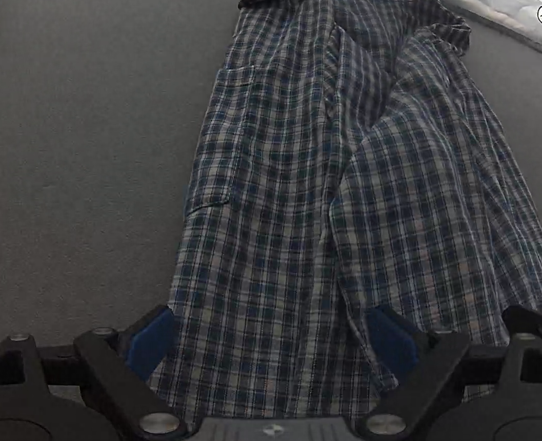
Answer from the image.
Q: What's the range from the camera to pixel <104, 255>? Use mm. Tell me briefly.
A: Measured from the camera, pixel <104, 255> is 183 millimetres away.
Q: depth check: pixel <264, 145> beyond pixel <437, 378>?
A: yes
Q: Estimate the real-world distance between pixel <29, 20> and pixel <254, 404>. Use mm. Tell me briefly.
A: The straight-line distance between pixel <29, 20> and pixel <254, 404> is 373 millimetres.
Q: Give me the depth of pixel <159, 162>. Use mm. Tell me briefly.
A: From the lens, pixel <159, 162> is about 217 millimetres away.
Q: Compute the depth of pixel <29, 20> in camera coordinates. Use mm. Tell me briefly.
A: The picture puts pixel <29, 20> at a depth of 276 millimetres.
Q: In this picture, how far from the camera is pixel <254, 404>? Use mm. Tell me briefly.
A: The distance between the lens and pixel <254, 404> is 151 millimetres.
Q: Estimate the camera's range to pixel <32, 404>. Use mm. Tell me briefly.
A: The camera sees pixel <32, 404> at a depth of 58 millimetres.
